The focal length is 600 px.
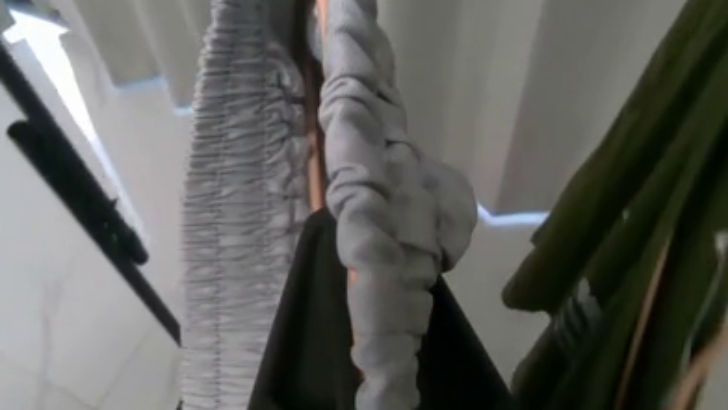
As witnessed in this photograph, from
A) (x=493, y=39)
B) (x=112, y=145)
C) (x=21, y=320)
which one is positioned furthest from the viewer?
(x=112, y=145)

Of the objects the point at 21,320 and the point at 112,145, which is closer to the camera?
the point at 21,320

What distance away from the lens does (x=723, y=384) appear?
3.823 feet

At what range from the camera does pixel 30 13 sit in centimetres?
179.1

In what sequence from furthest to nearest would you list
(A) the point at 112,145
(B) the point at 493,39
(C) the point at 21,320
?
(A) the point at 112,145, (C) the point at 21,320, (B) the point at 493,39

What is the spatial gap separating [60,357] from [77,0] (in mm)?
832

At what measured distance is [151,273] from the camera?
4.336ft

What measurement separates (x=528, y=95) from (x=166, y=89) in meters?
0.996

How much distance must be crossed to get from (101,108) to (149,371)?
77.9 centimetres

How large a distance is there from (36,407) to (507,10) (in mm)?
1160

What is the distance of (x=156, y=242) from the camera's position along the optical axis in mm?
1369

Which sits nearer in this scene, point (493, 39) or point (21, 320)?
point (493, 39)

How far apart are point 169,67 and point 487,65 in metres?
0.804

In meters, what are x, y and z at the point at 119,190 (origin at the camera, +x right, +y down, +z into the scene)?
(-0.607, -0.038, 1.452)

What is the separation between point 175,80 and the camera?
1506 mm

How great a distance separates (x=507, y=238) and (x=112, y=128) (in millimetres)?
1040

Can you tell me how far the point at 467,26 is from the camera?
1.047 m

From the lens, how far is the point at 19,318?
4.149 ft

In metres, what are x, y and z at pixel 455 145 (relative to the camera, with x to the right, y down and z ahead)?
(0.186, -0.121, 1.287)

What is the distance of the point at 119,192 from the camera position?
1.448 metres

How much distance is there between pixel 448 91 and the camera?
1177 mm

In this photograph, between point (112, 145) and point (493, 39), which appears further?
point (112, 145)

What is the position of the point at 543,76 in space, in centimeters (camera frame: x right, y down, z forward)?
(28.8, -20.7, 102.9)
